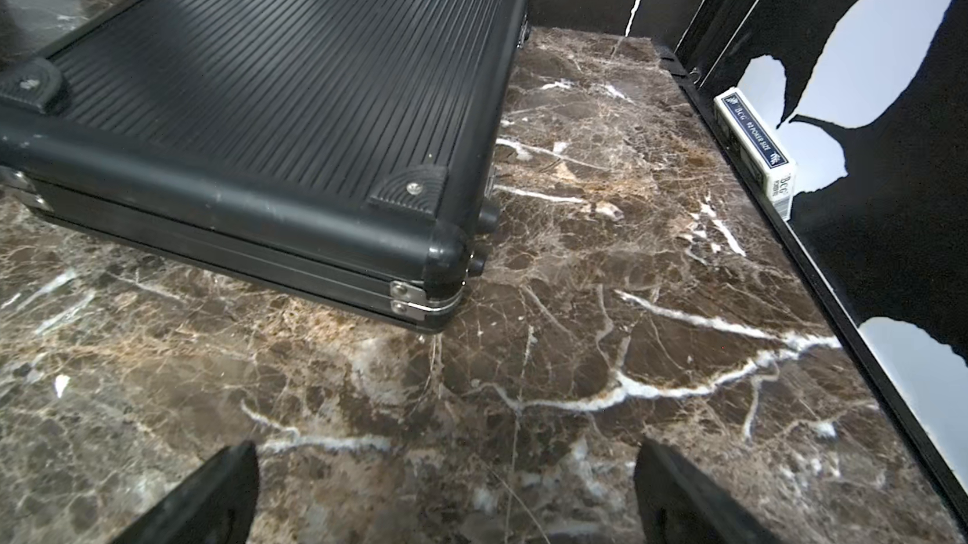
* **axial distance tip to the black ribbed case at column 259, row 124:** 3.9 in.
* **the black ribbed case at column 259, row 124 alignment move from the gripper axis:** 3.0 in to the left; 2.2 in up.
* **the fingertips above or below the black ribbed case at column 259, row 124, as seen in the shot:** Below.
